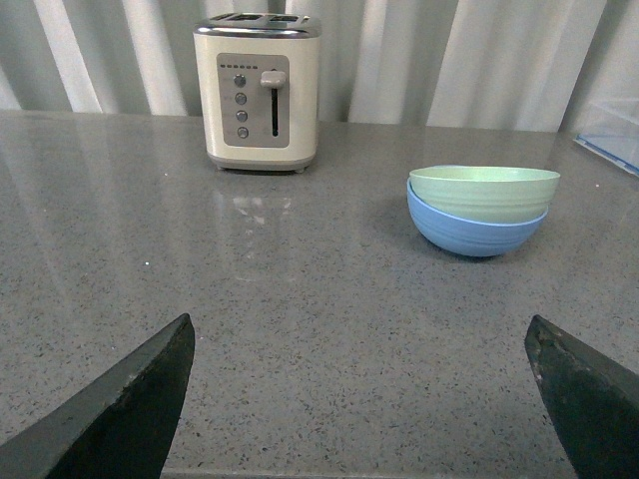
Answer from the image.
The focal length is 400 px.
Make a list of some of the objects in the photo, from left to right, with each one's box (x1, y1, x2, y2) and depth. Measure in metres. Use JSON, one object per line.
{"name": "cream toaster", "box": [194, 13, 320, 172], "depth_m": 0.463}
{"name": "blue bowl", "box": [407, 180, 548, 256], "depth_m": 0.365}
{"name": "light green bowl", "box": [409, 166, 560, 224], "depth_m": 0.340}
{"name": "clear plastic container", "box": [575, 98, 639, 176], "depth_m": 0.690}

